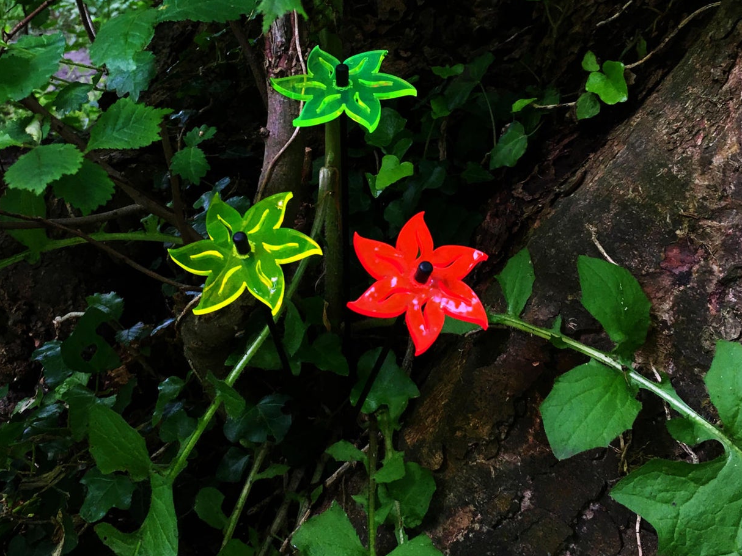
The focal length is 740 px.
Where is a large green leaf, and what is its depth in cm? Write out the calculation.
Pixel: (615, 302)
Edges: (587, 256), (640, 346)
Size in the image = sqrt((640 - 587)^2 + (346 - 256)^2) = 104 px
Physical size: about 5.5 cm
Distance from the camera = focal length * physical size / size in the image = 740 * 5.5 / 104 = 39.1 cm
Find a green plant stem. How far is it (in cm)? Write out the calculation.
Pixel: (614, 365)
Edges: (490, 314), (732, 443)
Size in the image = sqrt((732 - 490)^2 + (443 - 314)^2) = 274 px
Physical size: about 14.0 cm
Distance from the camera = focal length * physical size / size in the image = 740 * 14.0 / 274 = 37.8 cm
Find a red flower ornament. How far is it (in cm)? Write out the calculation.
Pixel: (420, 281)
Edges: (354, 249), (487, 318)
Size in the image = sqrt((487 - 354)^2 + (318 - 249)^2) = 150 px
Physical size: about 6.9 cm
Distance from the camera = focal length * physical size / size in the image = 740 * 6.9 / 150 = 34.0 cm
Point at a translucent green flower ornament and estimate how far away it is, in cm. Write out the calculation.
Pixel: (245, 252)
Edges: (194, 273), (299, 231)
Size in the image = sqrt((299 - 194)^2 + (273 - 231)^2) = 113 px
Physical size: about 5.5 cm
Distance from the camera = focal length * physical size / size in the image = 740 * 5.5 / 113 = 36.0 cm
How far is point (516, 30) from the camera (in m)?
0.611
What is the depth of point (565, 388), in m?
0.372
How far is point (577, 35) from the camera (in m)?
0.580
